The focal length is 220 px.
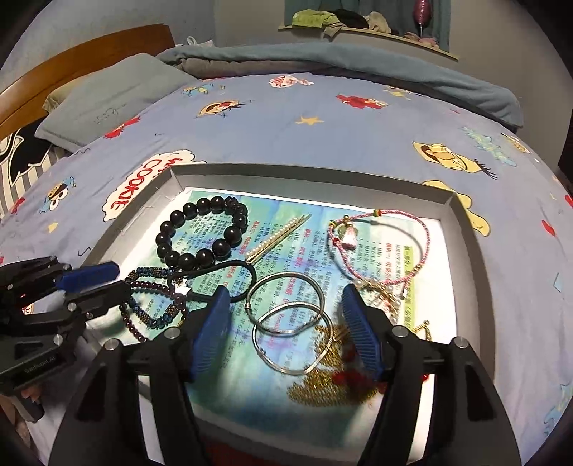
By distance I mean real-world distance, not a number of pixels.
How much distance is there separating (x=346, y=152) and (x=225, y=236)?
0.639 ft

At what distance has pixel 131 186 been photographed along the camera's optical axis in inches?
9.83

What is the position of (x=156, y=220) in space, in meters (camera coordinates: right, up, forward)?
(-0.134, 0.015, 0.204)

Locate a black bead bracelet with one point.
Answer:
[201,231]

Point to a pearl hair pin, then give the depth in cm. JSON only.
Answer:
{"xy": [277, 238], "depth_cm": 17.2}

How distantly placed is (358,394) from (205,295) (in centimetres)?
11.9

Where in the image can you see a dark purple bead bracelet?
(150,308)

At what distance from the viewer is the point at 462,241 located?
0.413 ft

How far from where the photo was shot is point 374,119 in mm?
358

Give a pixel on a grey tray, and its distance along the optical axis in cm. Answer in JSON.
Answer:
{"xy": [286, 171], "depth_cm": 18.9}

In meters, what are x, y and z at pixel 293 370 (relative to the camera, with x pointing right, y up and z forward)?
(0.006, -0.077, 0.108)

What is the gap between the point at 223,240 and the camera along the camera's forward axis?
0.542 ft

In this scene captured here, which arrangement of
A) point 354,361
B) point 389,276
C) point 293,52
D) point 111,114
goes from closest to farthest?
point 354,361 → point 389,276 → point 111,114 → point 293,52

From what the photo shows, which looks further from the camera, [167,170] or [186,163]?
[186,163]

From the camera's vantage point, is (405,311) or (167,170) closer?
(405,311)

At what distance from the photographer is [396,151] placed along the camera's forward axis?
0.267 meters

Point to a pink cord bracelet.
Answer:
(379, 247)

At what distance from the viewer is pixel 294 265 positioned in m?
0.157

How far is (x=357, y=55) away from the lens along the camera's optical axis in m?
0.635

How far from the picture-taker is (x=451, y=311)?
113 mm

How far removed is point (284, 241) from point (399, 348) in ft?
0.398

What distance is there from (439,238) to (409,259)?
40 mm
